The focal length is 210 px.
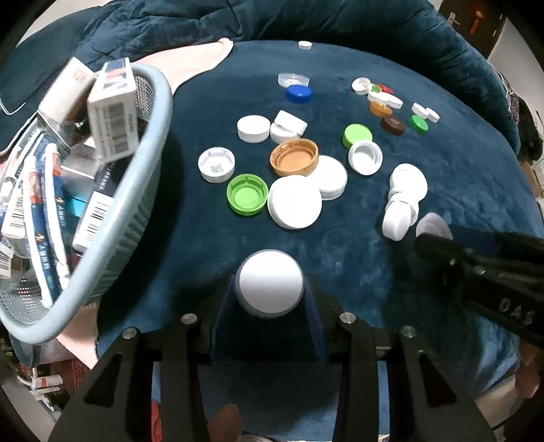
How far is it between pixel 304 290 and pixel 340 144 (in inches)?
5.66

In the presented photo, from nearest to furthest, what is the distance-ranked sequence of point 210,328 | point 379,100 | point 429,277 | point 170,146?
point 210,328 → point 429,277 → point 170,146 → point 379,100

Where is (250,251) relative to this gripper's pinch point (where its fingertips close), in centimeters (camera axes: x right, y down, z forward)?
(-1.5, -1.8, 0.9)

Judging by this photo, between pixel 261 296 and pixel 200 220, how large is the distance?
7.4 cm

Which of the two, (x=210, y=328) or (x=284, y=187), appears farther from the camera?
(x=284, y=187)

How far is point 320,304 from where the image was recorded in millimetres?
88

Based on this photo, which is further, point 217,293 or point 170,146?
point 170,146

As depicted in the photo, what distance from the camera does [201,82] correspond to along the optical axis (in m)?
0.221

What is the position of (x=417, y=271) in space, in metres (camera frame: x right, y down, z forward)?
(0.120, 0.037, 0.140)

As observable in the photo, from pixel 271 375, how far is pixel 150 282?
0.103 m

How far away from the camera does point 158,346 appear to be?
61mm

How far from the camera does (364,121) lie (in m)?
0.200

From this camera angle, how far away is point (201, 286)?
0.128 meters

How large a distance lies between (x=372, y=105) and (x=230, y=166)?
19.0 centimetres

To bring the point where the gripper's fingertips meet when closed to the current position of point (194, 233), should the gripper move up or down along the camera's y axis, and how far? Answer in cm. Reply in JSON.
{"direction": "up", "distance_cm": 3.0}

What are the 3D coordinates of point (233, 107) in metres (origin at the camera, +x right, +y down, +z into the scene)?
(-0.042, -0.128, 0.196)

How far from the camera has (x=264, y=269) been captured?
11.0 cm

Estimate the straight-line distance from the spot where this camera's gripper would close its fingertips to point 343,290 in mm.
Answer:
49

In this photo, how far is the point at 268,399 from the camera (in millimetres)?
101

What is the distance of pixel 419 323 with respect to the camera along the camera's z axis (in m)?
0.123

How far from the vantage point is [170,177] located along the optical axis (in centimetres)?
15.7

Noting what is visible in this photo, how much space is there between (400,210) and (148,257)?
19.2cm

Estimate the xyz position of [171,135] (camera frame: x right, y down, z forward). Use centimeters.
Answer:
(-10.1, -9.1, 17.6)

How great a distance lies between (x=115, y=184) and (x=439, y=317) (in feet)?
0.837

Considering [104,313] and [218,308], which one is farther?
[104,313]

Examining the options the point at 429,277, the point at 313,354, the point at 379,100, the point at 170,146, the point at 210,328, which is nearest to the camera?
the point at 210,328

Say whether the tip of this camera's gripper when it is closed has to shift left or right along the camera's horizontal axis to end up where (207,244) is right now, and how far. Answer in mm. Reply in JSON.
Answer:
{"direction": "left", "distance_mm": 45}
